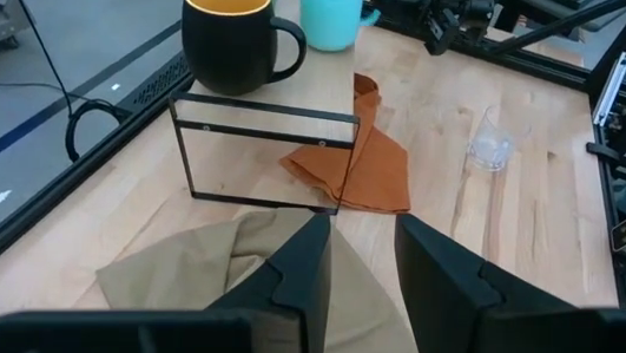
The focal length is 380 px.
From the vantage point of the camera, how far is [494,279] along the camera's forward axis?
6.7 centimetres

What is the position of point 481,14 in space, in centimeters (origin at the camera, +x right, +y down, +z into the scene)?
(24.9, -23.9, 54.4)

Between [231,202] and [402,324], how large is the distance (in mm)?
271

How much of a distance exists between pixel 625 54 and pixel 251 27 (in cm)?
77.8

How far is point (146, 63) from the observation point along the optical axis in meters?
2.08

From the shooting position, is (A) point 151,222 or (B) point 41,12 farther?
(B) point 41,12

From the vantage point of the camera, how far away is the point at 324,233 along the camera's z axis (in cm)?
9.2

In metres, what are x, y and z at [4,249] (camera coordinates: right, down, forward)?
(-0.359, 0.085, 0.457)

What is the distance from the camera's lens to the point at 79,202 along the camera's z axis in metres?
0.51

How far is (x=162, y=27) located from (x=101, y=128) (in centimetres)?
100.4

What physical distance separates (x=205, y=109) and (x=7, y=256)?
289mm

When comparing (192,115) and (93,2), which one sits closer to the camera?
(192,115)

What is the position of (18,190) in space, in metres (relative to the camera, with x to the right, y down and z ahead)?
(-1.116, 0.053, 1.483)

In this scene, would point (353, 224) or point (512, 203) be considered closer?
point (353, 224)

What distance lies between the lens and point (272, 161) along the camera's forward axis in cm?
59.1

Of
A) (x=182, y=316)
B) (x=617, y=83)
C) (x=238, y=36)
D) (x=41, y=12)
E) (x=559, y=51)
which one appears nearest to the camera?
(x=182, y=316)

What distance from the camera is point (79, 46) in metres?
2.12

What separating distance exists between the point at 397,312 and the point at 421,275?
38.9 centimetres

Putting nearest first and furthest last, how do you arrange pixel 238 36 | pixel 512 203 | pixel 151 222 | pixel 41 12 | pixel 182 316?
pixel 182 316 < pixel 238 36 < pixel 151 222 < pixel 512 203 < pixel 41 12

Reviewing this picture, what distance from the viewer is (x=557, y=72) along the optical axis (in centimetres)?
83.3

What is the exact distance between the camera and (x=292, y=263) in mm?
74

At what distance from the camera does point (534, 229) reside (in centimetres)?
55.3

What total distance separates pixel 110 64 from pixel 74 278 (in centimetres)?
192.0
